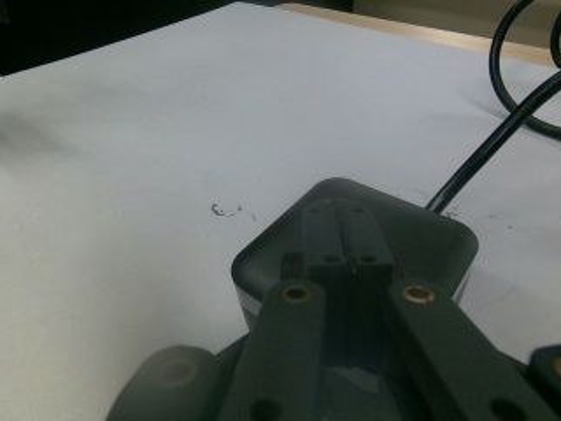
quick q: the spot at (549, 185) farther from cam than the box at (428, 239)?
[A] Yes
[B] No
[A] Yes
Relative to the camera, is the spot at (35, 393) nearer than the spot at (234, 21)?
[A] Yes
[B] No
[A] Yes
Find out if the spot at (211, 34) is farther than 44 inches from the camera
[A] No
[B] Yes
[A] No
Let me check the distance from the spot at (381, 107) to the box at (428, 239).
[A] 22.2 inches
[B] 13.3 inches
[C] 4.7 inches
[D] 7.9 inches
[D] 7.9 inches
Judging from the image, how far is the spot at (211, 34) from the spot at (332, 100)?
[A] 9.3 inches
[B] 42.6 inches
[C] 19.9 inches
[A] 9.3 inches
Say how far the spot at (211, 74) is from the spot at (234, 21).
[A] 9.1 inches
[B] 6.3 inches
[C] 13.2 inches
[B] 6.3 inches
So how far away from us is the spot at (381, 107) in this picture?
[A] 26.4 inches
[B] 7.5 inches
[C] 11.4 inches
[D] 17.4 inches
[C] 11.4 inches
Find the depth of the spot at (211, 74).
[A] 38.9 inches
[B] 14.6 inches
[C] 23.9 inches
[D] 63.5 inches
[B] 14.6 inches
